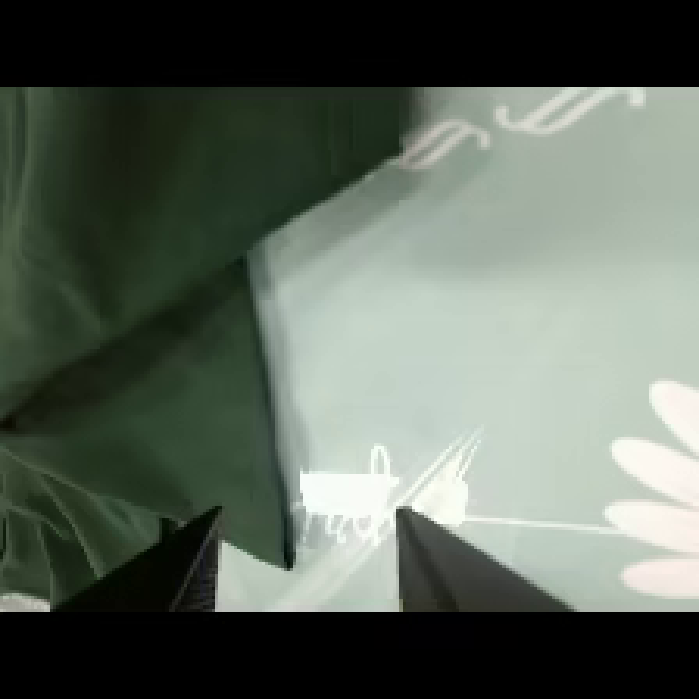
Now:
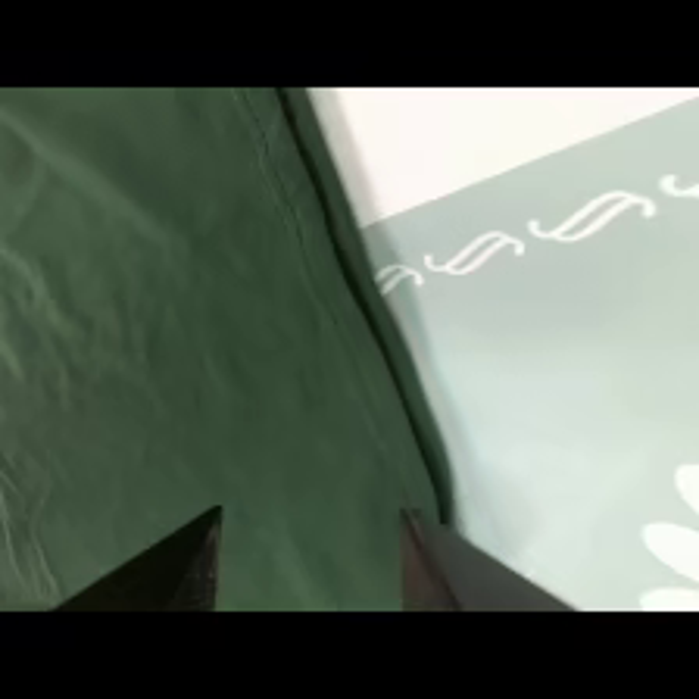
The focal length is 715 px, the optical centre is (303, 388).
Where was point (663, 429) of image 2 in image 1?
[627, 339]
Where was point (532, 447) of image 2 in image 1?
[490, 355]
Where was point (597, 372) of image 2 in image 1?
[563, 280]
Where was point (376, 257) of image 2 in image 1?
moved
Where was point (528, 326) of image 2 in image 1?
[491, 228]
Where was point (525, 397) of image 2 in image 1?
[485, 304]
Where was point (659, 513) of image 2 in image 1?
[618, 421]
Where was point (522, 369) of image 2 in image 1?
[483, 274]
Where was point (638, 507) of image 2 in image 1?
[596, 415]
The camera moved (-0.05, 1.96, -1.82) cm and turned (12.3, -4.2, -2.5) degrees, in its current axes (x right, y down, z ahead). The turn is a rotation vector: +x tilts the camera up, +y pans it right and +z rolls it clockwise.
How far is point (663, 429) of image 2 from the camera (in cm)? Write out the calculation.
Match in image 1: (627, 339)
Lens distortion: small
With the camera's turn undone = (627, 339) rotated by (-12.3, 4.2, 2.5) degrees = (695, 511)
Disparity in y = 511 - 429 = 82 px
Pixels from centre = 511 - 388 = 123 px
Depth = (focal length * move down - pixels from centre * move ahead) / disparity = (715 * 1.96 - 123 * (-1.82)) / 82 = (1401.4 - (-223.86)) / 82 = 1625.26 / 82 = 19.8 cm
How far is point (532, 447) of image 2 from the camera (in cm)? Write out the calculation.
Match in image 1: (490, 355)
Lens distortion: small
With the camera's turn undone = (490, 355) rotated by (-12.3, 4.2, 2.5) degrees = (548, 520)
Disparity in y = 520 - 447 = 73 px
Pixels from centre = 520 - 388 = 132 px
Depth = (focal length * move down - pixels from centre * move ahead) / disparity = (715 * 1.96 - 132 * (-1.82)) / 73 = (1401.4 - (-240.24)) / 73 = 1641.64 / 73 = 22.5 cm
